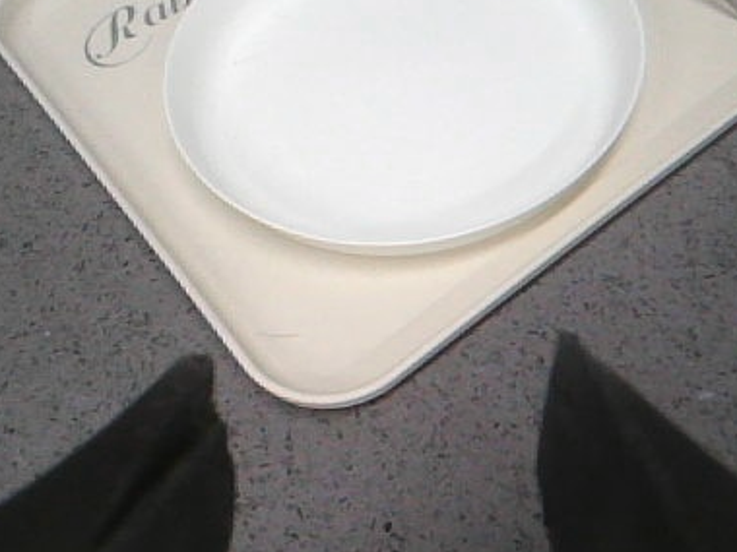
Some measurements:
<question>What's farther from the viewpoint: pixel column 119, row 465 or pixel column 297, row 386?
[A] pixel column 297, row 386 [B] pixel column 119, row 465</question>
<answer>A</answer>
<question>what is distance of pixel column 712, row 221 to the camera
[A] 32 cm [B] 13 cm [C] 20 cm</question>
<answer>A</answer>
<question>Could you tell me how far apart pixel column 712, row 221 and pixel column 297, row 386 really are?
[A] 15 cm [B] 66 cm [C] 31 cm</question>
<answer>A</answer>
<question>What's the z-distance of pixel column 154, row 173 from the camera?
[A] 72 cm [B] 36 cm</question>
<answer>B</answer>
<question>How far away from the viewer does pixel column 64, row 429 sit?
[A] 31 cm [B] 79 cm [C] 50 cm [D] 126 cm</question>
<answer>A</answer>
<question>What distance separates pixel column 30, row 217 from the camera?
[A] 66 cm [B] 20 cm [C] 118 cm [D] 36 cm</question>
<answer>D</answer>
<question>What's the as-the-crow-flies distance from pixel column 64, row 429 to pixel column 462, row 277?
[A] 28 cm [B] 14 cm [C] 56 cm [D] 114 cm</question>
<answer>B</answer>
